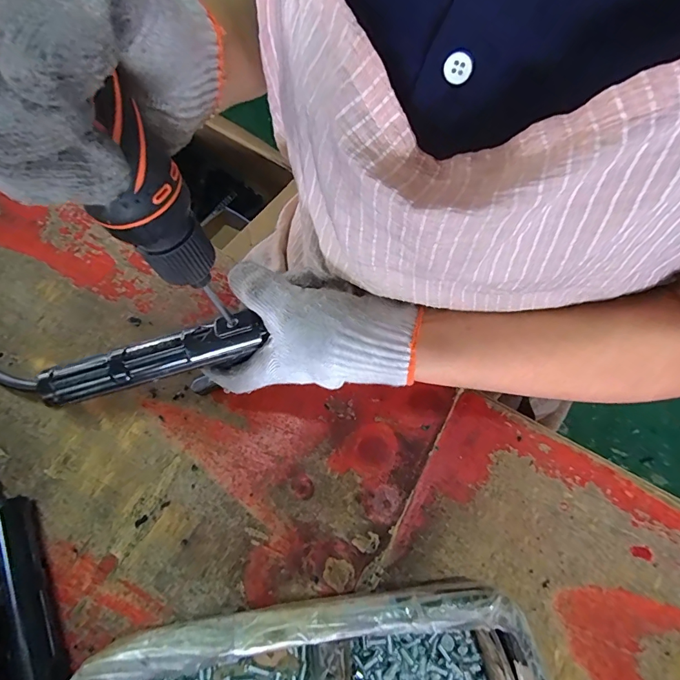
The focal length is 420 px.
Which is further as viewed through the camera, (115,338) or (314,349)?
(115,338)

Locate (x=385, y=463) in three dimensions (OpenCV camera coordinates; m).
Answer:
(0.035, 0.096, 0.324)

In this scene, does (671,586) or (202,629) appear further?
(671,586)

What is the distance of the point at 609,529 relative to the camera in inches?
12.29

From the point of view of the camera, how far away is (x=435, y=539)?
0.998ft

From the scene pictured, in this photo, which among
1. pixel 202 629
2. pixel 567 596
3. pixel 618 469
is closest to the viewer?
pixel 202 629

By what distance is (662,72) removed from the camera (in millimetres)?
118

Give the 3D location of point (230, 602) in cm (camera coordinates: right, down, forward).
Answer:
(-7.5, 17.9, 28.3)

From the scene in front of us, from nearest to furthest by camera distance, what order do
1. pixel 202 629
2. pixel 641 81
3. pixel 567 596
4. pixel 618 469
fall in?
pixel 641 81, pixel 202 629, pixel 567 596, pixel 618 469

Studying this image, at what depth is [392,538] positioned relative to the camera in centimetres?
30.3

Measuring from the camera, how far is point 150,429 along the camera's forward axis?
0.324m

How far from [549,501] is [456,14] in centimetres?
31.3

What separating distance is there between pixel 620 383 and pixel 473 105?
0.186 metres

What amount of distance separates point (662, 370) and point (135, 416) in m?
0.362

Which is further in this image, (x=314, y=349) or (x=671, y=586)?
(x=671, y=586)

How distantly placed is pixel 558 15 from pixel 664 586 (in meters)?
0.360

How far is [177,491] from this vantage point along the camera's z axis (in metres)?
0.309

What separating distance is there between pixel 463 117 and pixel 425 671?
305 millimetres

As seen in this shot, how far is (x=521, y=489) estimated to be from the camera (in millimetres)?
320

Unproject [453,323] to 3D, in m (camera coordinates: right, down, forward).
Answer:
(0.070, -0.010, 0.260)

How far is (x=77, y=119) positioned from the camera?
4.78 inches

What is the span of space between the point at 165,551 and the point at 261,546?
68 mm

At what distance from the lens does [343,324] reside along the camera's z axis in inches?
9.72
